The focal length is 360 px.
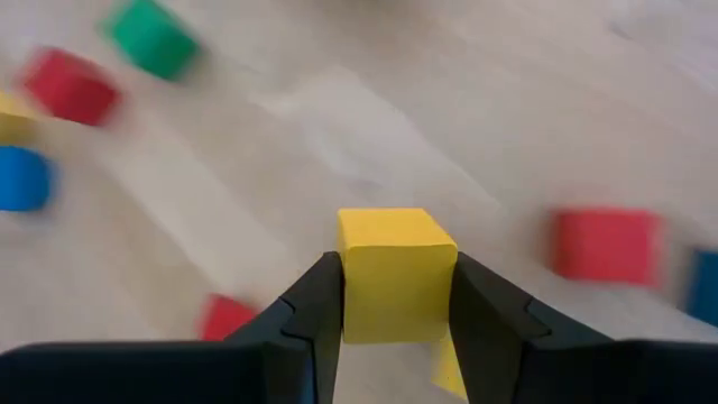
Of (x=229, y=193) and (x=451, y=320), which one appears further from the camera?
(x=229, y=193)

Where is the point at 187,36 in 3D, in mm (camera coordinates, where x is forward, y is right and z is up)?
(196, -94, 92)

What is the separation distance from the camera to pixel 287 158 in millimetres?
200

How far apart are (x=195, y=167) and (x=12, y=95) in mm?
149

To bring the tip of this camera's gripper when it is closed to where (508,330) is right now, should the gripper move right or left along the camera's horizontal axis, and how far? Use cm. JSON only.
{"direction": "right", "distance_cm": 1.7}

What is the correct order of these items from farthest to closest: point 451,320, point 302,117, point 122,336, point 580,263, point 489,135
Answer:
point 122,336, point 302,117, point 489,135, point 580,263, point 451,320

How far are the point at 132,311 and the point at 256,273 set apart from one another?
0.09m

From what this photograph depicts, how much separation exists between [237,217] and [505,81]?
6.25 inches

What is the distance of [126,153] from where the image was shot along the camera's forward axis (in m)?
0.22

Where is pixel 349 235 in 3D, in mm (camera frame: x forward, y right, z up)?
(97, -3, -8)

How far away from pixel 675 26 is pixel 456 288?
0.17m

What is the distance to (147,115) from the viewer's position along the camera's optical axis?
0.22 m

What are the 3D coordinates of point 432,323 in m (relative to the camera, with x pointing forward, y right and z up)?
(0.097, 0.019, -0.032)

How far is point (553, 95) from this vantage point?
172 mm

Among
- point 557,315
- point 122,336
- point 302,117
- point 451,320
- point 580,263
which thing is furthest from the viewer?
point 122,336

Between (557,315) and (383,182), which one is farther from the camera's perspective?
(383,182)

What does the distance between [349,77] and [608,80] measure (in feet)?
0.41

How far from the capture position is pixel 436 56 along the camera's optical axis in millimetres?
184

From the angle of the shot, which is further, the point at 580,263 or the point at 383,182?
the point at 383,182

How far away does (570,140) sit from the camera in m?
0.17

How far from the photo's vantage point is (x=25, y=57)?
0.24 metres

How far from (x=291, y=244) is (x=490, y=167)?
0.365 feet

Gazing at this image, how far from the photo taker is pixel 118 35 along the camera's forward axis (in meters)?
0.19

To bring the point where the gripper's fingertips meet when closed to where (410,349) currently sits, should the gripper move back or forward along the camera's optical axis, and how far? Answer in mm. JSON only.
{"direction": "forward", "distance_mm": 75}

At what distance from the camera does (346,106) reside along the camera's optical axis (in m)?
0.19

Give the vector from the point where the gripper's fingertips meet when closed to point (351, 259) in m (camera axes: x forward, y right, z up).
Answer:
(-0.019, -0.013, 0.005)

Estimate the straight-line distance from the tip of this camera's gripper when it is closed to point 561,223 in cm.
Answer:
9.6
